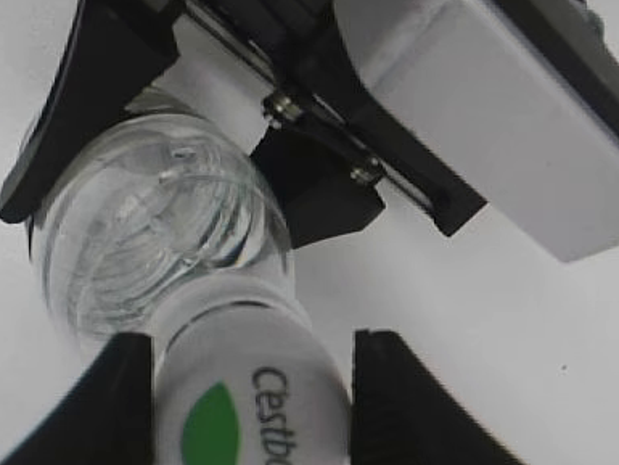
The spot at (500, 283) and the white cap at (251, 423): which is further from the camera?
spot at (500, 283)
Tell me if the spot at (524, 152) is beyond 27 centimeters from the camera.
no
Does the spot at (145, 195) lie beyond 7 centimeters of the camera?
yes
Camera distance of the spot at (118, 7)? Measure in cm. A rough figure will do. Just the number.
16
What distance separates the spot at (375, 401) from the spot at (121, 303)? Measure in cm. A rough figure will do. Just the number.
9
I'm trying to tell which is farther from the camera, the spot at (446, 81) or the spot at (121, 303).
spot at (121, 303)
Find the real distance, not the image one, between the white cap at (251, 423) and the spot at (524, 152). Measure in cm. A rough figure will do. Just the number.
6
